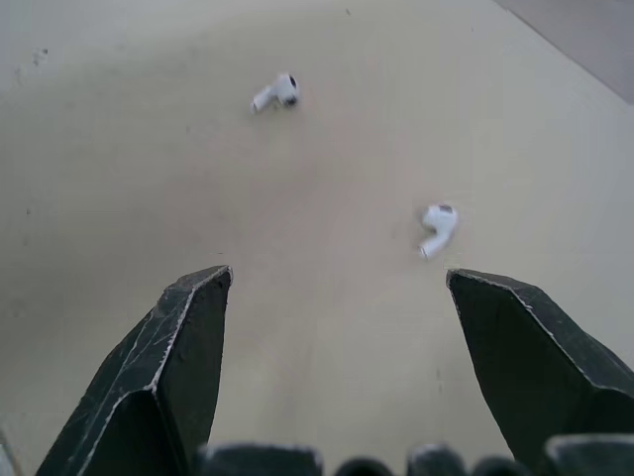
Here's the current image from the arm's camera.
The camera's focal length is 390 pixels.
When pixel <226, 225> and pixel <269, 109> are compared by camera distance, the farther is pixel <269, 109>.
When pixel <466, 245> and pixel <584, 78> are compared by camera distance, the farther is pixel <584, 78>.
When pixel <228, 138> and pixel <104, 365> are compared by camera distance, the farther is pixel <228, 138>.
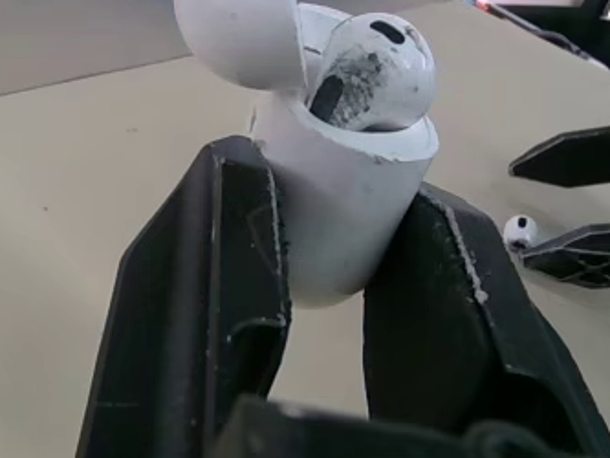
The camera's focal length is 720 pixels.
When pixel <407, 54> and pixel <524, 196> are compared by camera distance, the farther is pixel <524, 196>.
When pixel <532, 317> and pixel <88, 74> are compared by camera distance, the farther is pixel <88, 74>.
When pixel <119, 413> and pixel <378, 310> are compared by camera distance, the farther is pixel <378, 310>.
